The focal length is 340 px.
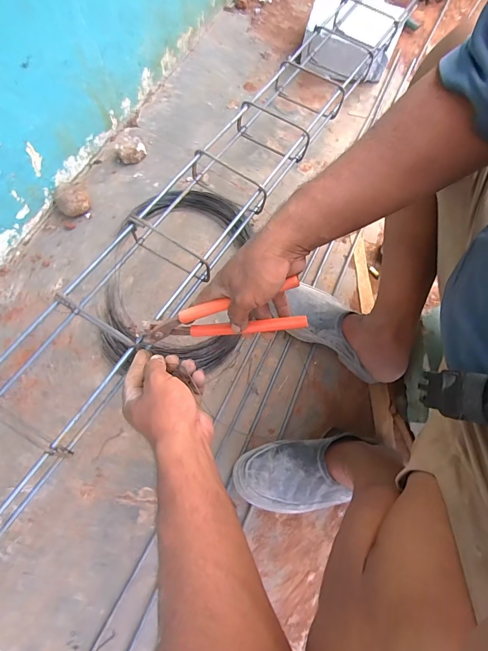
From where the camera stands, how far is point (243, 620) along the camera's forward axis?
223 millimetres

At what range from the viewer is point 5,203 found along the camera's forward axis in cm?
66.9

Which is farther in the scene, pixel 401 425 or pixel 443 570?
pixel 401 425

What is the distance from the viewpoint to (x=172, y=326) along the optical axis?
0.451 m

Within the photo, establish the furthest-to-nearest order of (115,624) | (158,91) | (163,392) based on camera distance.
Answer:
1. (158,91)
2. (115,624)
3. (163,392)

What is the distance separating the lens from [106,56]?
726 mm

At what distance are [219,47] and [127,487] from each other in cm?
111.9

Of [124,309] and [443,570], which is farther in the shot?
[124,309]

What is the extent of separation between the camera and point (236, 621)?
0.221 metres

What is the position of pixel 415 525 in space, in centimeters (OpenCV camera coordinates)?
(11.8, 13.8, 23.7)

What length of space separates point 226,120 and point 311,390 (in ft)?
2.288

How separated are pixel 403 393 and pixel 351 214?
0.447 meters

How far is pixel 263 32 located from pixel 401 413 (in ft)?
3.564

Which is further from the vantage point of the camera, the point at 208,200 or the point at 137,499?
the point at 208,200

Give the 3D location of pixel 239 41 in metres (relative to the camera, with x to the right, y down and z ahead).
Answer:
(-0.014, -0.799, 0.970)

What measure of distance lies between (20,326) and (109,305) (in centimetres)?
18.4

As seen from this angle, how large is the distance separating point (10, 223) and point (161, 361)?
533 mm

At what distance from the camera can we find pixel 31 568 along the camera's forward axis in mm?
566

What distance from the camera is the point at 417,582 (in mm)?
201

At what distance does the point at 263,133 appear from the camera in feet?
2.859

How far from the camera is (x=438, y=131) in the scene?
0.977ft

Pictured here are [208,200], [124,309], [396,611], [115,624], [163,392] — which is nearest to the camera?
[396,611]

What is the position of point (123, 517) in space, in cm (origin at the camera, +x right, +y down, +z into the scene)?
(-20.7, 33.0, 59.3)
